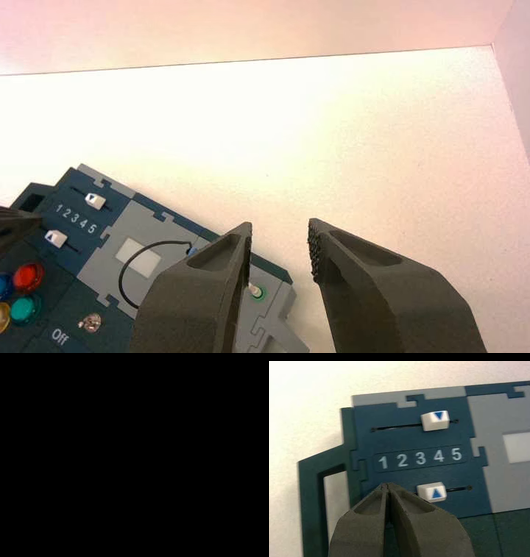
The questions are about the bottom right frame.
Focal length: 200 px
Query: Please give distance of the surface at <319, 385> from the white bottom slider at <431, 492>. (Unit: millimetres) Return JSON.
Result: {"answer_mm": 202}
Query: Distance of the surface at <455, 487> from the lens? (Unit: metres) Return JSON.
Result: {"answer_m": 0.164}
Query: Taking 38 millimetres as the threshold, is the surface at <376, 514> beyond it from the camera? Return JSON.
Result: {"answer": true}
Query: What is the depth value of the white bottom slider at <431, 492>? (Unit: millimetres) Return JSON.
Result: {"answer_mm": 148}
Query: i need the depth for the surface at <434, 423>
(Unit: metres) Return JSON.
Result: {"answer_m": 0.157}
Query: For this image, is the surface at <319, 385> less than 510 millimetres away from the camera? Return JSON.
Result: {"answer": true}
